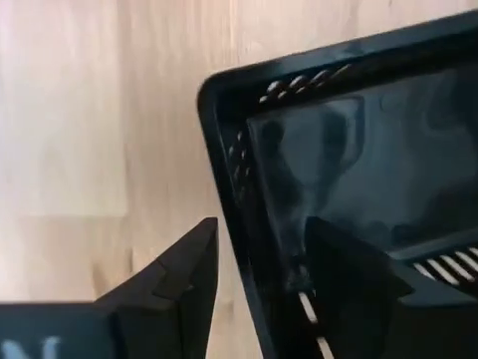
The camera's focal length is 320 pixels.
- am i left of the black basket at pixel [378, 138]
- yes
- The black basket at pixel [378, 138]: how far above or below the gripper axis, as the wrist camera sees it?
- That's 22 mm up, gripper frame.
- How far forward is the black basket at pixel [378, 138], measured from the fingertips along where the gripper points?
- 51 mm more.
